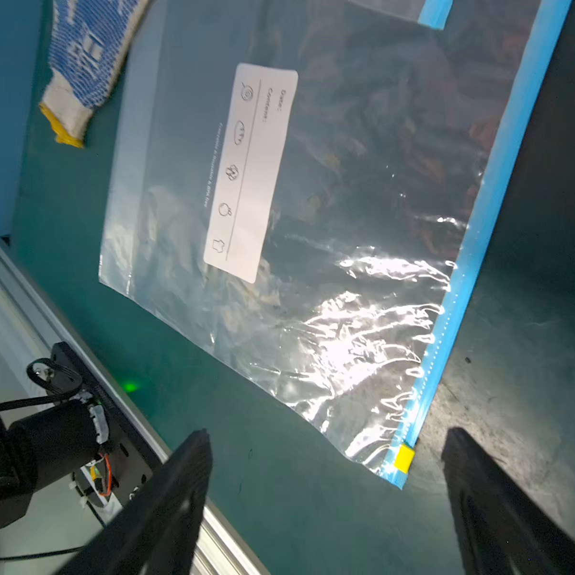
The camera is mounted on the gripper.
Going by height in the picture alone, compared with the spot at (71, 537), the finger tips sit higher.
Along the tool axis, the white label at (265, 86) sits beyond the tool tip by 18.7 centimeters.
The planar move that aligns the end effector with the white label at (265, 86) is 4.0 centimeters left and 9.5 centimeters up.
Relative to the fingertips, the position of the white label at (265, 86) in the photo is higher.
